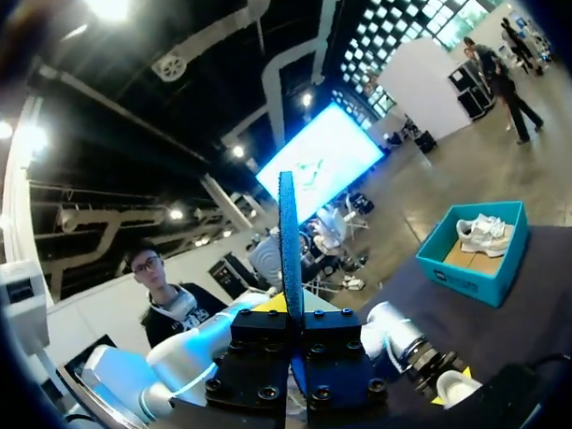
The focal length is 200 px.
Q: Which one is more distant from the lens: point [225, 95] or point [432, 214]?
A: Point [225, 95].
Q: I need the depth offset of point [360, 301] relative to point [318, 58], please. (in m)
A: Roughly -2.49 meters.
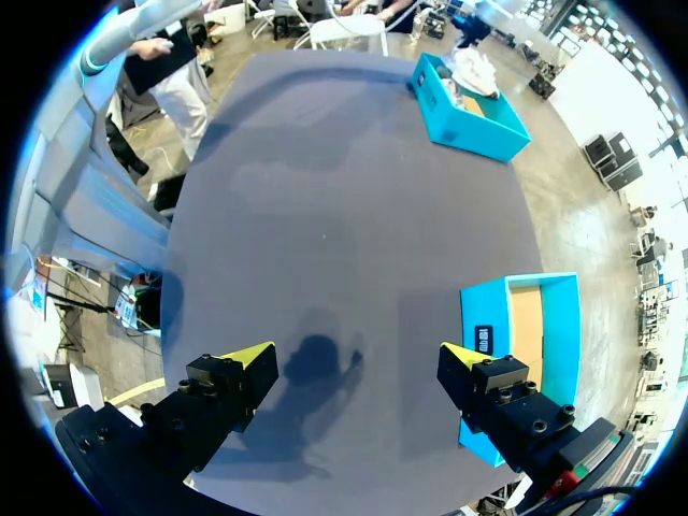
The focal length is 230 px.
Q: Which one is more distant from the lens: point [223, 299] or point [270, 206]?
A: Point [270, 206].
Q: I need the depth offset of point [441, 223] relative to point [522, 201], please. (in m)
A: Roughly -0.08 meters.
